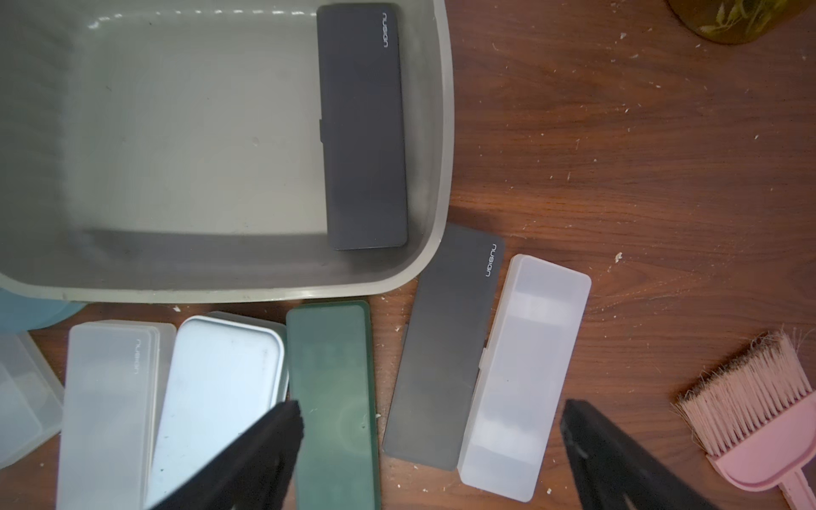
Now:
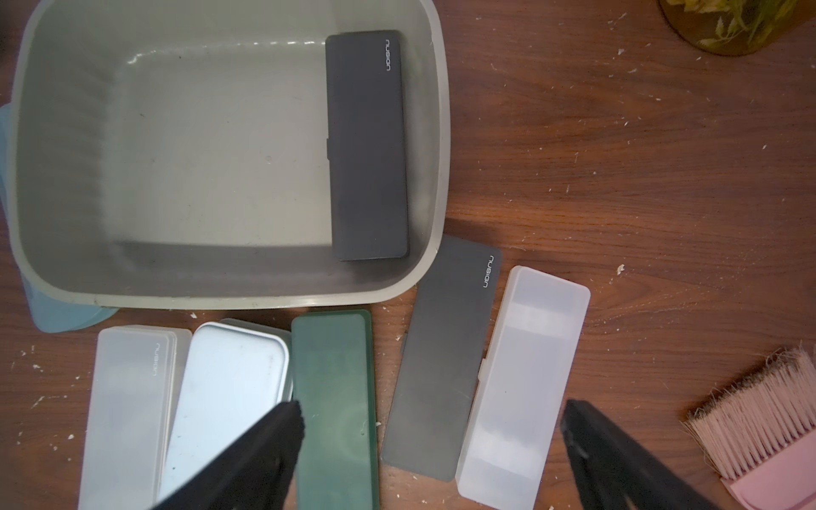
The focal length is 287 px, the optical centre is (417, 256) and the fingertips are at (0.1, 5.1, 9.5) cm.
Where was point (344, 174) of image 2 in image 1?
[338, 159]
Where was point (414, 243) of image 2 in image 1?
[413, 232]
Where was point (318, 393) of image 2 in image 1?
[316, 387]
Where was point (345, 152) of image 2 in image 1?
[340, 136]
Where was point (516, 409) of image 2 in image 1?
[517, 397]
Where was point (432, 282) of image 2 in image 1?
[433, 271]
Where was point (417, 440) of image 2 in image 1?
[419, 431]
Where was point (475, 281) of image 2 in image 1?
[477, 270]
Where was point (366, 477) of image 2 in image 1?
[367, 469]
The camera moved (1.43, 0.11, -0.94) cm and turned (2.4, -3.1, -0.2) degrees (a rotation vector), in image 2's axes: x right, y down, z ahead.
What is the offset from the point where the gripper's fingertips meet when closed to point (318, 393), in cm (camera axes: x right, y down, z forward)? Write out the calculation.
Match in image 1: (316, 387)
Lens distortion: small
With the camera's turn undone = (316, 387) rotated by (-2.4, 3.1, 0.2) degrees = (331, 399)
Disparity in x = 331 - 318 = 13 px
Pixels from centre = 331 - 417 = -86 px
Depth = (focal length · move right - pixels from centre · move ahead) / disparity = (287 · 1.43 - (-86) · (-0.94)) / 13 = (410.41 - 80.84) / 13 = 329.57 / 13 = 25.4 cm
Right of the camera ≈ -8.8 cm
Down from the camera ≈ 11.3 cm
From the fingertips = (right, down, depth) - fingertips = (-8.8, 11.3, 25.4) - (0.1, 5.1, 9.5) = (-8.9, 6.2, 15.9) cm
Between the fingers? no
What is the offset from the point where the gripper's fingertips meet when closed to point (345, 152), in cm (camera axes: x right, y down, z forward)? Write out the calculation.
Match in image 1: (340, 136)
Lens distortion: small
With the camera's turn undone = (340, 136) rotated by (-2.4, 3.1, 0.2) degrees = (358, 151)
Disparity in x = 358 - 345 = 13 px
Pixels from centre = 358 - 417 = -59 px
Depth = (focal length · move right - pixels from centre · move ahead) / disparity = (287 · 1.43 - (-59) · (-0.94)) / 13 = (410.41 - 55.46) / 13 = 354.95 / 13 = 27.3 cm
Right of the camera ≈ -6.9 cm
Down from the camera ≈ -9.2 cm
From the fingertips = (right, down, depth) - fingertips = (-6.9, -9.2, 27.3) - (0.1, 5.1, 9.5) = (-7.0, -14.3, 17.8) cm
Between the fingers? no
